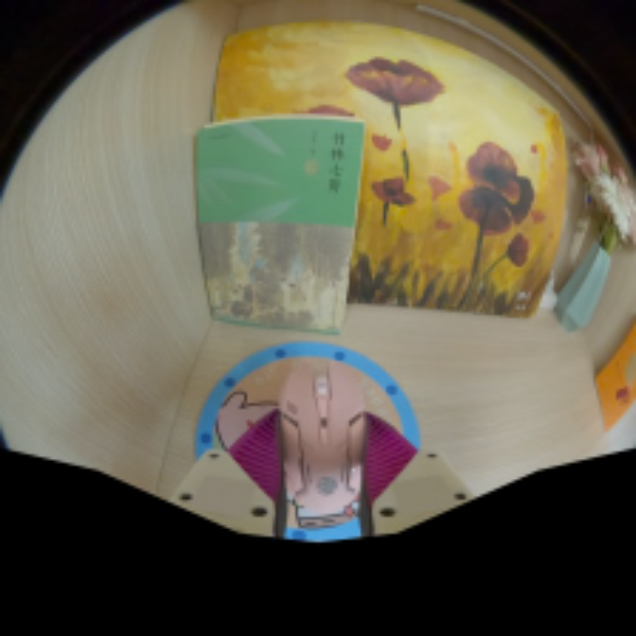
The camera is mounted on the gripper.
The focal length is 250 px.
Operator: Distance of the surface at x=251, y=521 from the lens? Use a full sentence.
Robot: From the viewpoint of this photo, the surface at x=251, y=521 is 56mm away.
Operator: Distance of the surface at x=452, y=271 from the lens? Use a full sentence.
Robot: From the viewpoint of this photo, the surface at x=452, y=271 is 282mm away.
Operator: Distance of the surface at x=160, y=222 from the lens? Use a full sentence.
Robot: From the viewpoint of this photo, the surface at x=160, y=222 is 174mm away.
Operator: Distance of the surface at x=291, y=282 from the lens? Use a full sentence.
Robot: From the viewpoint of this photo, the surface at x=291, y=282 is 266mm away.
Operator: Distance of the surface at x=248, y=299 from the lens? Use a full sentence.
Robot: From the viewpoint of this photo, the surface at x=248, y=299 is 283mm away.
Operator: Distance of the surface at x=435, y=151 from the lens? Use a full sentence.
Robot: From the viewpoint of this photo, the surface at x=435, y=151 is 203mm away.
